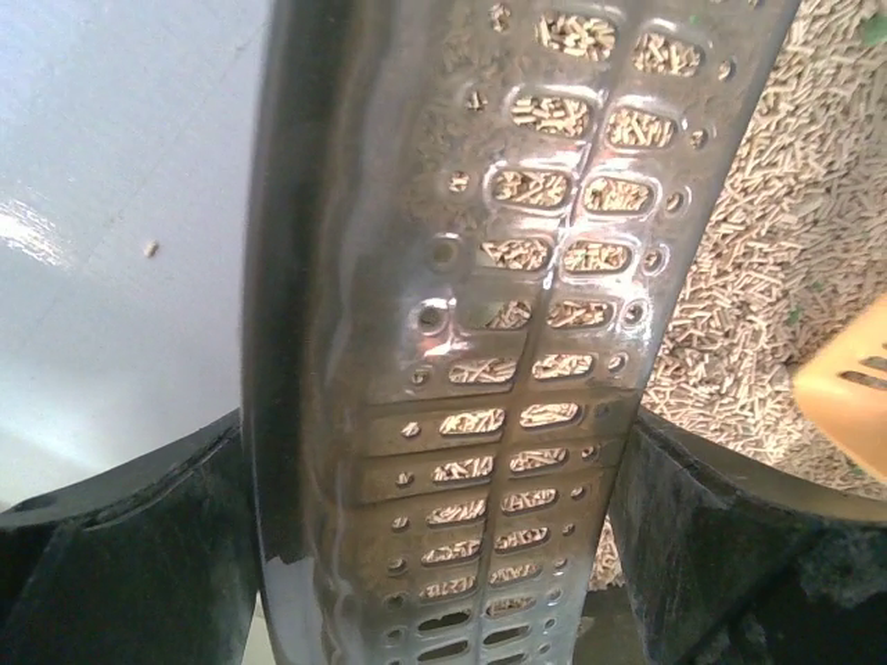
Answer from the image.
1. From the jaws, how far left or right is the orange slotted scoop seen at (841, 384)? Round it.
14 centimetres right
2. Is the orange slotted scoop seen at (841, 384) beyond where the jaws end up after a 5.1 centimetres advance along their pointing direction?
no
